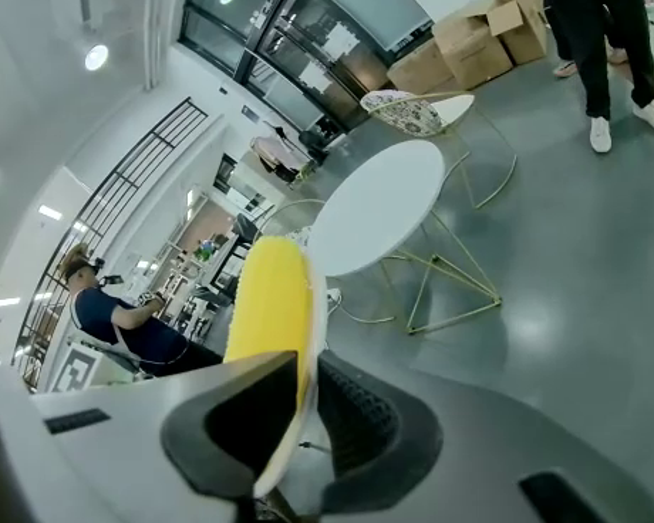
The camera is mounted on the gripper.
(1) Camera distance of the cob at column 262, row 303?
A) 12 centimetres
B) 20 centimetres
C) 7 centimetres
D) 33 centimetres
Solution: A)
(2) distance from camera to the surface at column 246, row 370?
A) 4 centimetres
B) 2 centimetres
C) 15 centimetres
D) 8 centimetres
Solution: D)
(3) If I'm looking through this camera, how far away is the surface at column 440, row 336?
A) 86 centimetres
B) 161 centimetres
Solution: A)
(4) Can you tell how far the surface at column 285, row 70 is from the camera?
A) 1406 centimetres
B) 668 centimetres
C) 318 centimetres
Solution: C)
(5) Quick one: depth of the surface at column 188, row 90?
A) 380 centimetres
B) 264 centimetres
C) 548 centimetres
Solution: A)
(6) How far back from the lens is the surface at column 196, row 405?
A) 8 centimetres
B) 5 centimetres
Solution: B)
